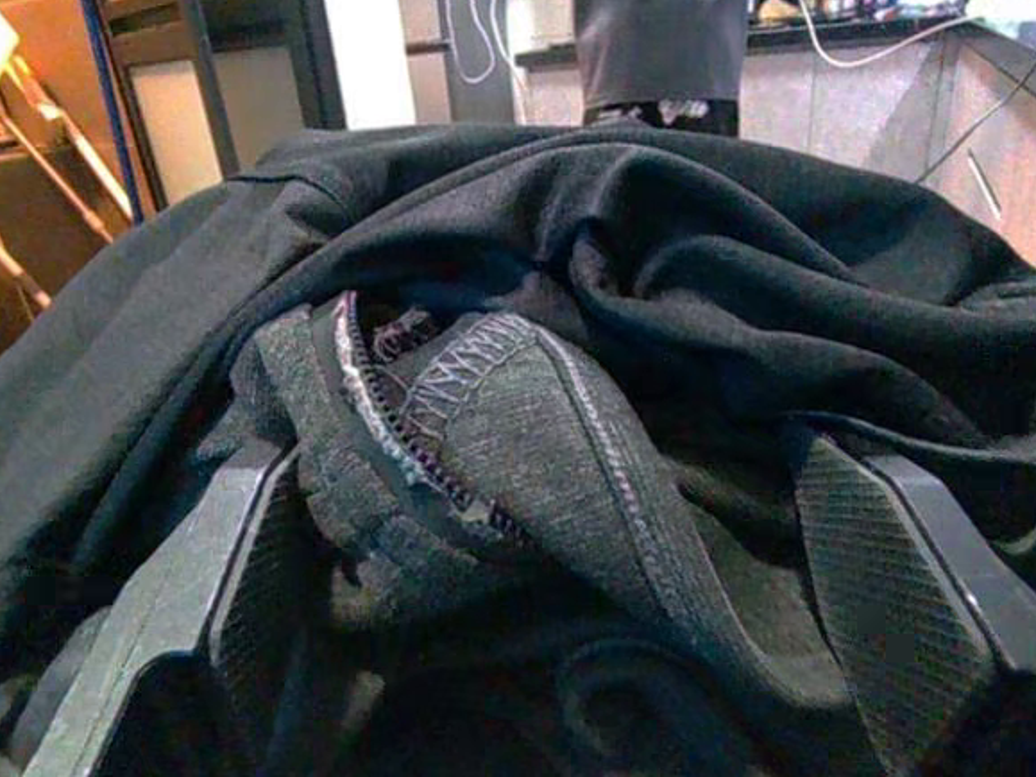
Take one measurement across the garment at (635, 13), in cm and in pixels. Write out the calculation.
Actual size ≈ 28.9 cm
Endpoints: (575, 13), (745, 13)
Apparent size = 745 − 575 = 170 px
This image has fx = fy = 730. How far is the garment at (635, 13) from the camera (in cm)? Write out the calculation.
Distance from the camera = focal length × actual size ÷ apparent size = 730 × 28.9 ÷ 170 = 124.1 cm
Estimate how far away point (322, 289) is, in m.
0.103
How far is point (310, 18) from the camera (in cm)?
101.4
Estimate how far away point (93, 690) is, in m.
0.064
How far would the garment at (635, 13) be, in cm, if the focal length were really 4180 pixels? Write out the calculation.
Distance from the camera = focal length × actual size ÷ apparent size = 4180 × 28.9 ÷ 170 = 710.6 cm
